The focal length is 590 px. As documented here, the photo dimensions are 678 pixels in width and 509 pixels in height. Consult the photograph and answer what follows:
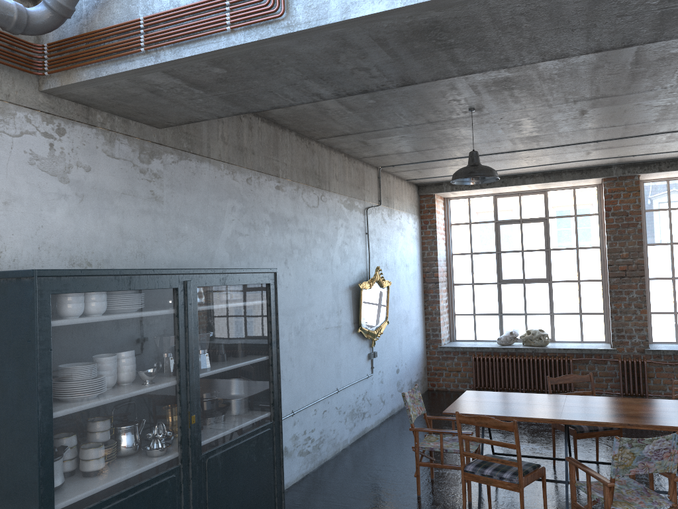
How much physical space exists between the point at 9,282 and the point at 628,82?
208 inches

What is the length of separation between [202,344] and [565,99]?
4289mm

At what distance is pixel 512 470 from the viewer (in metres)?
4.94

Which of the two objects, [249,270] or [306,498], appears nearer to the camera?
[249,270]

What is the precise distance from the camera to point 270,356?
4.92m

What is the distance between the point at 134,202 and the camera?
435 centimetres

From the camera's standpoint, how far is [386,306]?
904 centimetres

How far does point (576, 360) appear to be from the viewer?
10079 millimetres

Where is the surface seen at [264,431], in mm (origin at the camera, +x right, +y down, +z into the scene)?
(-604, 1430, 4757)

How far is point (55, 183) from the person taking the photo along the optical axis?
3736mm

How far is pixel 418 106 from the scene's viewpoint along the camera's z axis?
19.5 ft

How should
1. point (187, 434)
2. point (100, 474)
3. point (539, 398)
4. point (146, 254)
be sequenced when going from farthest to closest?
point (539, 398) → point (146, 254) → point (187, 434) → point (100, 474)

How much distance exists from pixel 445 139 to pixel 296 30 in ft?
15.9

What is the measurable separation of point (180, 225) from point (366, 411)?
4.57m

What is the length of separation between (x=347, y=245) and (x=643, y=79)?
13.2 ft

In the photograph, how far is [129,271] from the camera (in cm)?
346

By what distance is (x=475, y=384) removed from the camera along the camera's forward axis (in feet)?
34.7

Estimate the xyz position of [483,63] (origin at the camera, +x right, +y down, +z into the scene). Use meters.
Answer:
(0.85, -1.12, 3.46)

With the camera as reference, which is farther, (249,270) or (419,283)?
(419,283)

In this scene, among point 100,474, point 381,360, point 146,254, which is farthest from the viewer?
point 381,360

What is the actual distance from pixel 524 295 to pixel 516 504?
6149 millimetres

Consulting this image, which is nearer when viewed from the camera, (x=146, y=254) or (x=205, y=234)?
(x=146, y=254)

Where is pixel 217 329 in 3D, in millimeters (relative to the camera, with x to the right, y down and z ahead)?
(-884, 542, 4274)
